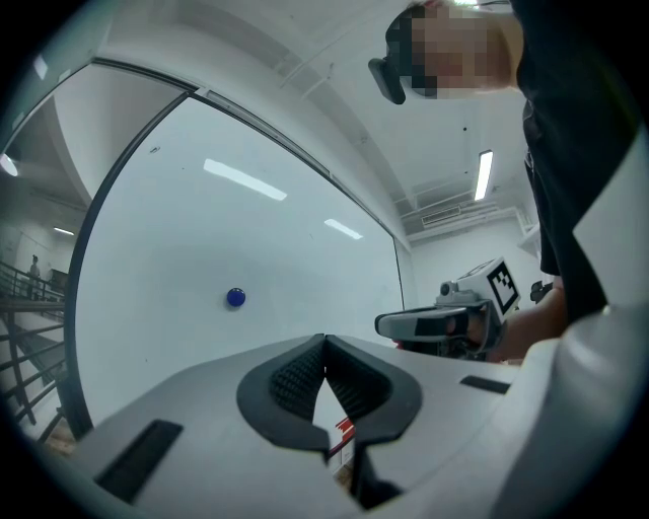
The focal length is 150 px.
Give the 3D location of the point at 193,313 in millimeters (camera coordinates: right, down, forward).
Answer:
(-189, 79, 174)

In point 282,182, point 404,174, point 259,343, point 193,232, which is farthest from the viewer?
point 404,174

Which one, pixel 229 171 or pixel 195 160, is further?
pixel 229 171

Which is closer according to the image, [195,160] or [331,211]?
[195,160]

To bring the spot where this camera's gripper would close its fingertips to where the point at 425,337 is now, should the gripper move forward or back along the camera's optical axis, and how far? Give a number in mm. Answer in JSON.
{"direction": "forward", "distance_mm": 30}

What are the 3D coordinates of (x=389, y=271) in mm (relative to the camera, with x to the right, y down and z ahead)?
(369, 67, 820)

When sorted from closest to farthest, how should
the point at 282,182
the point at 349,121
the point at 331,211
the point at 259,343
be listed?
the point at 259,343
the point at 282,182
the point at 331,211
the point at 349,121

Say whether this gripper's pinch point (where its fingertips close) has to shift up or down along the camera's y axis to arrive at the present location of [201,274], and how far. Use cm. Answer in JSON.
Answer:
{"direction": "up", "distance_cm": 3.1}

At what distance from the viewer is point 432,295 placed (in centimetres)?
325.1

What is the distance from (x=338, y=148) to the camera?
5.250ft

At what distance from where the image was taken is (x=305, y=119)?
119.6 cm

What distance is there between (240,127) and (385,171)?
2.929 meters

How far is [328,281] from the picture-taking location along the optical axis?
0.406 m

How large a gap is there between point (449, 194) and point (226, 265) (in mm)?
4246

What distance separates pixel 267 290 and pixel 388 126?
8.428 feet

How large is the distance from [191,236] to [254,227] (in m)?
0.114

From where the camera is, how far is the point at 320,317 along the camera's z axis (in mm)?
357

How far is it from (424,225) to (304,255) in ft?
12.781

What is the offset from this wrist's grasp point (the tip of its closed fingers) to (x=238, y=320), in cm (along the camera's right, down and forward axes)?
(-14.8, 4.7, 11.2)

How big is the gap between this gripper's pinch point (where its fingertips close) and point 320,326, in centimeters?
26.4

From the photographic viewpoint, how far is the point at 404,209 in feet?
11.359

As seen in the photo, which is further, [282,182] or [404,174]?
[404,174]

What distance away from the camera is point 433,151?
6.316 ft

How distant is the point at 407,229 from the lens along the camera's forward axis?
12.337 feet

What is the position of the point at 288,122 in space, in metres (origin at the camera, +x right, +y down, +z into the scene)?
(-0.292, -1.121, 0.982)

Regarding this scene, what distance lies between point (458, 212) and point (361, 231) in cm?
360.1

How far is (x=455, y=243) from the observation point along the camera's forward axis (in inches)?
127.55
